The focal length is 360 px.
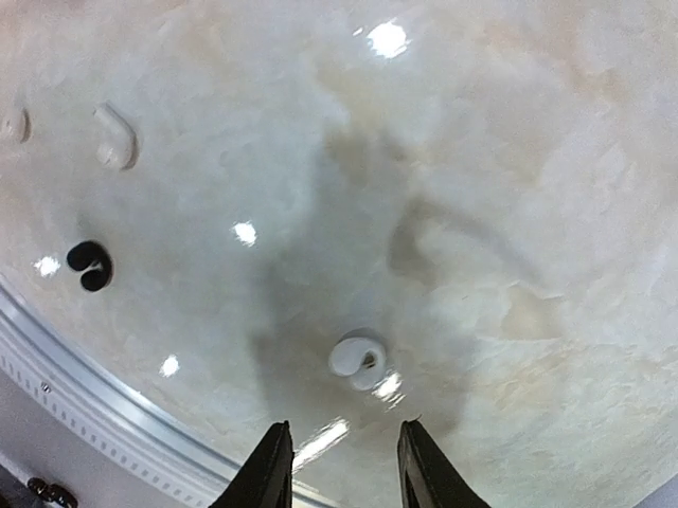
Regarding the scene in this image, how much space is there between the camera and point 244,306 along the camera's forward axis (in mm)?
162

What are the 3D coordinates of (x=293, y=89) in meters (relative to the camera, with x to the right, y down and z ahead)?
(-0.017, -0.060, 0.124)

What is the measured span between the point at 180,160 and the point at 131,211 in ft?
0.124

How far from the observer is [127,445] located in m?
0.228

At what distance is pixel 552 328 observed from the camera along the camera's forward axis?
0.152m

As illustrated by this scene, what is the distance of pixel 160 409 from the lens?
0.202 metres

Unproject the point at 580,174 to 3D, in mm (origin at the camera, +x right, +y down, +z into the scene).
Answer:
(98, -32, 124)

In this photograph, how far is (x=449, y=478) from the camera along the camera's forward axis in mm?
62

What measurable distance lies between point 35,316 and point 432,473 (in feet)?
0.866

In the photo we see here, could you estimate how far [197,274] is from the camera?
0.159m

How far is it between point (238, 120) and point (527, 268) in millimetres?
134

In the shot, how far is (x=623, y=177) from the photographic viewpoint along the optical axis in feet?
0.398

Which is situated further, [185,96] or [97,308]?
[97,308]

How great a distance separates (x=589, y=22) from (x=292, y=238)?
0.154 metres

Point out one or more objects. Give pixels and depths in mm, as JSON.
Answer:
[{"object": "stemmed earbud", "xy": [114, 138], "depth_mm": 136}, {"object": "black earbud", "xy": [90, 265], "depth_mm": 154}, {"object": "white earbud", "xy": [357, 360], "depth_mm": 168}]

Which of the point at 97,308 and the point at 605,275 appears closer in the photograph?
the point at 605,275

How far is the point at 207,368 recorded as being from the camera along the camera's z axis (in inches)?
7.14

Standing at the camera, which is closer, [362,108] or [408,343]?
[362,108]
